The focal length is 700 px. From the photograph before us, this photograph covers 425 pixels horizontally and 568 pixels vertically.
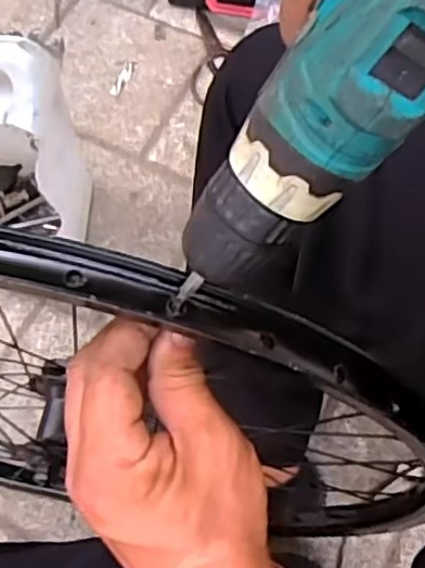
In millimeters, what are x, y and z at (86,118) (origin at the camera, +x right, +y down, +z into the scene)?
(-187, -244, 1017)

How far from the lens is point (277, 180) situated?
25.3cm

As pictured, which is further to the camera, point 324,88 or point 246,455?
point 246,455

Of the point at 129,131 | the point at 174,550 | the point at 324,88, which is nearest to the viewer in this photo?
the point at 324,88

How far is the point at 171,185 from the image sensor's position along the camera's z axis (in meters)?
0.982

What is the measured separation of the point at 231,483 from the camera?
30.6 centimetres

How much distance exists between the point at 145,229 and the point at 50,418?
441mm

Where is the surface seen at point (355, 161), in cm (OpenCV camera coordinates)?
(4.9, -4.3, 24.5)

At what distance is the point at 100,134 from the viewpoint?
39.68 inches

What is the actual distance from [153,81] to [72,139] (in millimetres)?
301

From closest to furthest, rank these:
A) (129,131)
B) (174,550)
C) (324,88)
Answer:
(324,88) < (174,550) < (129,131)

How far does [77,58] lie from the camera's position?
3.452 feet

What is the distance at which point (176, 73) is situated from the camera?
41.86 inches

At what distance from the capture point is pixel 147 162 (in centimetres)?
99.4

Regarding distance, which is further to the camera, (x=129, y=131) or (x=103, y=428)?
(x=129, y=131)

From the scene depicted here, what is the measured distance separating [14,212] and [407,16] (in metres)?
0.774

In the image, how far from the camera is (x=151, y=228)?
37.17 inches

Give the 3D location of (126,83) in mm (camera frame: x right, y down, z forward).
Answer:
(-131, -304, 1042)

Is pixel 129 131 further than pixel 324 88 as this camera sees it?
Yes

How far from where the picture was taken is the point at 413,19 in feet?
0.689

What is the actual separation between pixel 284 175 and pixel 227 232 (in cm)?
3.5

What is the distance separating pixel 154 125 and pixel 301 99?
0.808m

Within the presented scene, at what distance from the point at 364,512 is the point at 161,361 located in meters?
0.371
